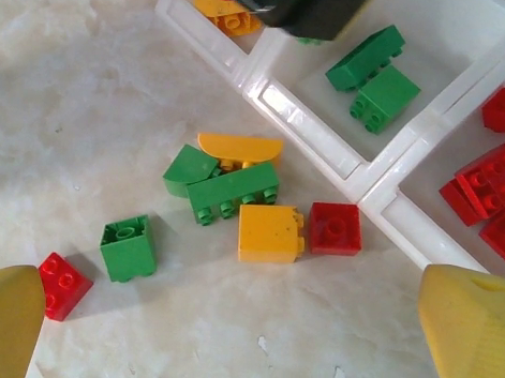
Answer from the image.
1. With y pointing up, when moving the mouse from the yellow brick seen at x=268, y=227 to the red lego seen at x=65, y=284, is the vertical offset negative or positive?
negative
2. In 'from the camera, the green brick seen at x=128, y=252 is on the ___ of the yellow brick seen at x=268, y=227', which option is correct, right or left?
left
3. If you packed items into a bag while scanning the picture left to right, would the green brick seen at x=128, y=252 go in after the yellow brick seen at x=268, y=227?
no
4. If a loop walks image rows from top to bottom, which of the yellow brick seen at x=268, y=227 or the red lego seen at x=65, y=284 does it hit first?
the yellow brick
